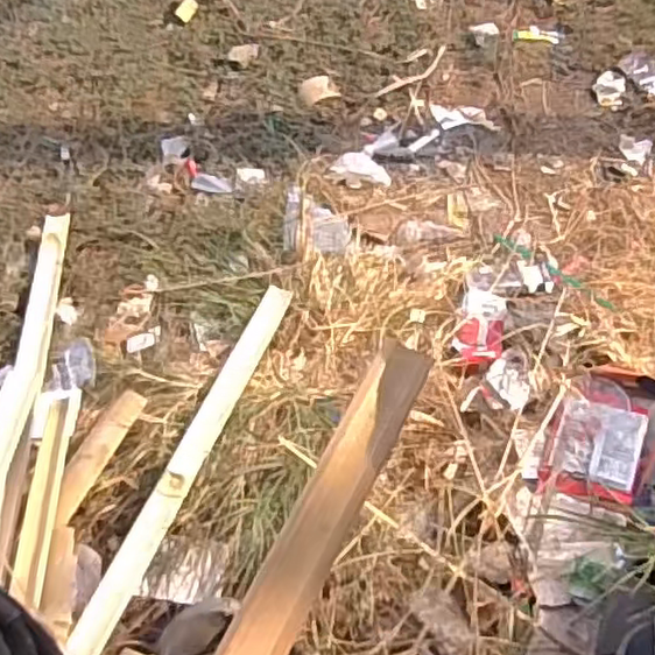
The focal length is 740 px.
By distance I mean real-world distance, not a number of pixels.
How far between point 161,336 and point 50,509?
28.2 cm

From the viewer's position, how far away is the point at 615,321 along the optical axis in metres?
1.009

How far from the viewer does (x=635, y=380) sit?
94.2cm

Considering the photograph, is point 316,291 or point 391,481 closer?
point 391,481

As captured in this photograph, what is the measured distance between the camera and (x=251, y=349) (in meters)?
1.009

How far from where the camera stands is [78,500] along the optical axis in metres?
0.907

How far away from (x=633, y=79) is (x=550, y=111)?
0.582ft

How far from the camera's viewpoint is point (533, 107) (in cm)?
127.6

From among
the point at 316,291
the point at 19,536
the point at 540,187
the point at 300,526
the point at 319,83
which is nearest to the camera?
the point at 300,526

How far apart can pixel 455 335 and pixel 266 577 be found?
0.683m

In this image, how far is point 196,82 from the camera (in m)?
1.324

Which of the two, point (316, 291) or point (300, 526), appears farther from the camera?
point (316, 291)

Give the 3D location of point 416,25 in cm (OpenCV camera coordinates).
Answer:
(17.5, -58.8, 137.5)

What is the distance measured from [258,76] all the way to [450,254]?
52.0 centimetres

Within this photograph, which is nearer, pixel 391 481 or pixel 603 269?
pixel 391 481

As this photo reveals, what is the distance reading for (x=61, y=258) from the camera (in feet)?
3.684

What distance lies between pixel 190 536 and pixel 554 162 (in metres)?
0.811

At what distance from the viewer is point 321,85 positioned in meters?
1.304

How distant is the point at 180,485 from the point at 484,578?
0.361m

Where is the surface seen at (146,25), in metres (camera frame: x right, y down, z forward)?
(-0.348, -0.588, 1.414)

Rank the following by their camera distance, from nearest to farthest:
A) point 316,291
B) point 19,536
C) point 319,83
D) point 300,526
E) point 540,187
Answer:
1. point 300,526
2. point 19,536
3. point 316,291
4. point 540,187
5. point 319,83

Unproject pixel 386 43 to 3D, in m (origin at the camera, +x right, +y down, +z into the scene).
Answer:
(0.113, -0.539, 1.349)

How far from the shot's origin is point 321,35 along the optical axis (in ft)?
4.484
